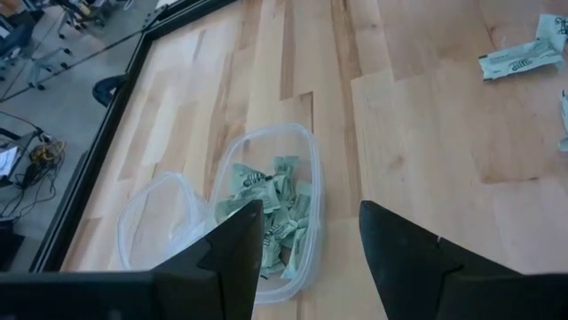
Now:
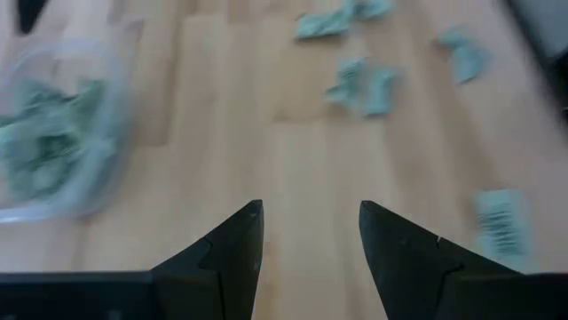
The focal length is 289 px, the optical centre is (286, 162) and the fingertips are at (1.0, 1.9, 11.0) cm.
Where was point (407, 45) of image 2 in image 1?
out of view
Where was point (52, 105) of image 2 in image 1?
[260, 185]
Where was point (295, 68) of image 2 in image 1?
[494, 117]
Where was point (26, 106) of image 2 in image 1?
[241, 189]
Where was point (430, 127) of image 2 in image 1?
out of view
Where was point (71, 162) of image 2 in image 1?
[283, 239]
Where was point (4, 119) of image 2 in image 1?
[229, 202]
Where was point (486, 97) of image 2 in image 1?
out of view
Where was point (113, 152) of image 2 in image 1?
[317, 226]
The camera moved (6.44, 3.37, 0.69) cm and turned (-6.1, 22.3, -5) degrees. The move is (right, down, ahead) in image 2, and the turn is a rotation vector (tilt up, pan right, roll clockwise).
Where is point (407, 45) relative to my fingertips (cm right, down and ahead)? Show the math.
Match in image 1: out of view, so can't triangulate
Estimated depth ≈ 26.7 cm
Right of the camera ≈ 11.3 cm
Down from the camera ≈ -10.9 cm
Offset = (right, down, depth) − fingertips = (11.3, -10.9, 26.7) − (1.0, 1.9, 11.0) = (10.3, -12.8, 15.7) cm
Would closing now pinch that exact spot? no
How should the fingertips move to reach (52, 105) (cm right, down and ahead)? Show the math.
Match in image 1: (260, 185)
Lens distortion: small
Without the rotation = (260, 185) rotated by (6.1, -22.3, 5) degrees = (135, 147)
Parallax in x = 135 − 52 = 83 px
Pixels from centre = 135 − 286 = -151 px
Depth = (focal length × move right − pixels from centre × move ahead) ÷ parallax = (289 × 6.44 − (-151) × 0.69) ÷ 83 = (1861.16 − (-104.19)) ÷ 83 = 1965.35 ÷ 83 = 23.7 cm
Right of the camera ≈ -19.5 cm
Down from the camera ≈ -4.8 cm
Offset = (right, down, depth) − fingertips = (-19.5, -4.8, 23.7) − (1.0, 1.9, 11.0) = (-20.5, -6.7, 12.7) cm
Would closing now pinch that exact spot? no
